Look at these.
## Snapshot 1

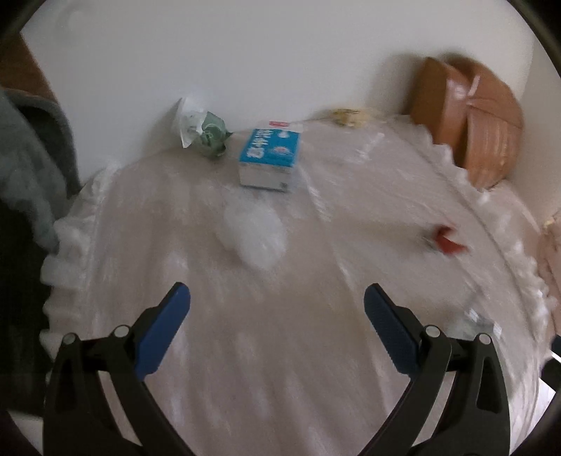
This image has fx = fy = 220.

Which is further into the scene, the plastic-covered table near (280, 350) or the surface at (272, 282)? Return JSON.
{"answer": "surface at (272, 282)"}
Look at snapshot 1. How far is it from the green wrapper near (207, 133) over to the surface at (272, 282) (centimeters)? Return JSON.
{"answer_cm": 21.7}
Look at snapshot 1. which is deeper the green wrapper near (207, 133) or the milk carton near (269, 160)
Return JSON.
{"answer": "green wrapper"}
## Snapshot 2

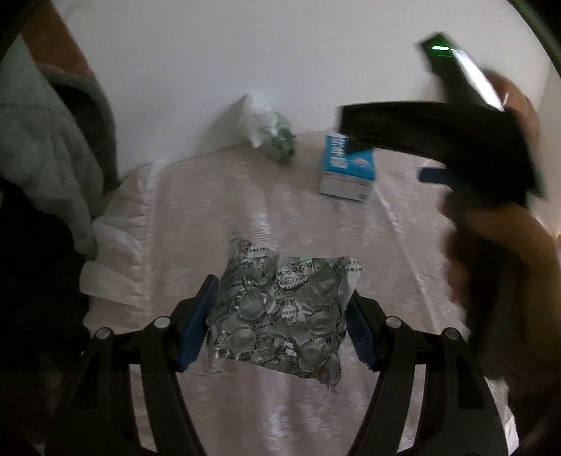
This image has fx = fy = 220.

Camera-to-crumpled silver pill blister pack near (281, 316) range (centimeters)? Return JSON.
{"answer_cm": 8.8}
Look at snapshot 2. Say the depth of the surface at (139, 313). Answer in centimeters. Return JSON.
{"answer_cm": 17.8}
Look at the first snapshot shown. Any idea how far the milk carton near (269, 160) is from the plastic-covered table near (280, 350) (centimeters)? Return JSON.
{"answer_cm": 19.2}
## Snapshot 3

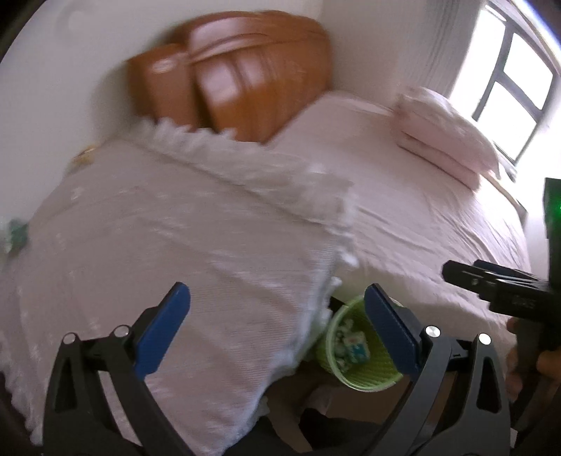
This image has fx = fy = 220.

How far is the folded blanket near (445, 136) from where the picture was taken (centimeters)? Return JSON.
{"answer_cm": 79.6}
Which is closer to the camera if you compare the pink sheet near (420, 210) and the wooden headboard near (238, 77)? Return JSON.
{"answer": "wooden headboard"}
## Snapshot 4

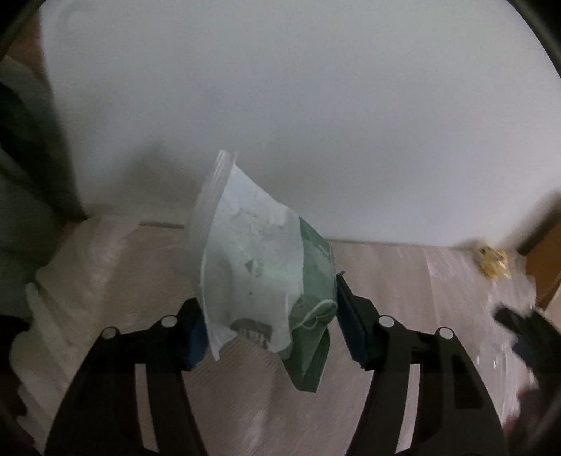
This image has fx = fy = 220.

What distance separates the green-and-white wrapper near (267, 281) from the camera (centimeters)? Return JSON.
{"answer_cm": 7.5}
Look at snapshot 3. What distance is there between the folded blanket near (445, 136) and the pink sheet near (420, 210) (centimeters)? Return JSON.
{"answer_cm": 49.2}
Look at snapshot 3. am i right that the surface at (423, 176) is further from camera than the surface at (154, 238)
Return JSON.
{"answer": true}
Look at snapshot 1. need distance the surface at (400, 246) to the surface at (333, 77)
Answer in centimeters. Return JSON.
{"answer_cm": 31.1}
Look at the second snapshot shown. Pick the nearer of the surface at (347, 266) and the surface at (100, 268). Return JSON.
{"answer": "surface at (347, 266)"}
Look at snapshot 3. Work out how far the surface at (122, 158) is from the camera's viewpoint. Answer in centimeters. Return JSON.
{"answer_cm": 35.9}
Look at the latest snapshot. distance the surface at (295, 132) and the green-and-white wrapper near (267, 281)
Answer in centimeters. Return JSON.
{"answer_cm": 8.7}
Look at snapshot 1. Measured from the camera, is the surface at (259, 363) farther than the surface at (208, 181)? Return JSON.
{"answer": false}
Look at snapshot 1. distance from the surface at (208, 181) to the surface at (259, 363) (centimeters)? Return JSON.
{"answer_cm": 22.4}
